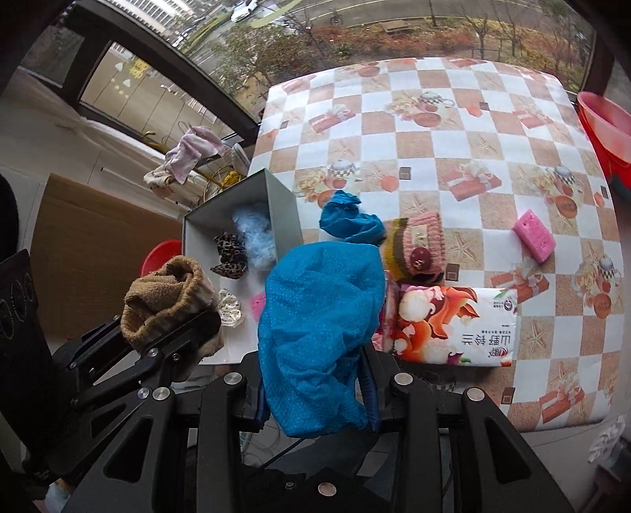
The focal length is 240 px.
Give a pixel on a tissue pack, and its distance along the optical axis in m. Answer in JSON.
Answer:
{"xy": [454, 328], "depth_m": 0.238}

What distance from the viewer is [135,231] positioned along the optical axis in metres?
0.762

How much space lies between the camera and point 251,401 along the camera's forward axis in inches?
2.73

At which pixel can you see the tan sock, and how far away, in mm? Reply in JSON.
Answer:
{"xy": [166, 300], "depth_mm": 113}

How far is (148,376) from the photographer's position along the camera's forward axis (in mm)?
88

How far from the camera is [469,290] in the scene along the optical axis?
243 mm

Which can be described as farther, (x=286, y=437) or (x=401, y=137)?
(x=286, y=437)

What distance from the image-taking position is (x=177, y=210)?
4.397 ft

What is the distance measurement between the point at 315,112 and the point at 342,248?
19.28 inches

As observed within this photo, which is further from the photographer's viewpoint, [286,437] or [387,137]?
[286,437]

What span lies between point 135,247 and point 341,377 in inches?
40.74

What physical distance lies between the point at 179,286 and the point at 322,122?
46.8cm

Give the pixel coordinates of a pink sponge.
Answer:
(534,241)

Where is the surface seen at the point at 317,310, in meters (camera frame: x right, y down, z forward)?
(0.000, 0.014, 0.081)

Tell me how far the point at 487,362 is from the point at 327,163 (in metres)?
0.412

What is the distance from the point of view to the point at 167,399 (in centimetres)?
6.0

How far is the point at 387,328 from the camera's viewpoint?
0.227 meters

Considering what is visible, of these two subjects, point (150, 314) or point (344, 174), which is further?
point (344, 174)

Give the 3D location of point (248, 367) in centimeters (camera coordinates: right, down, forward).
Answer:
(-2.6, 3.7, 8.4)

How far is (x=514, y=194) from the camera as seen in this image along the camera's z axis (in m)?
0.278

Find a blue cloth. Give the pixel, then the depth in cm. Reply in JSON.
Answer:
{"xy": [320, 316], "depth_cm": 7.9}

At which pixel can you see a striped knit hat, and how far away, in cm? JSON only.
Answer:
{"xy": [418, 245], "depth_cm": 27.3}
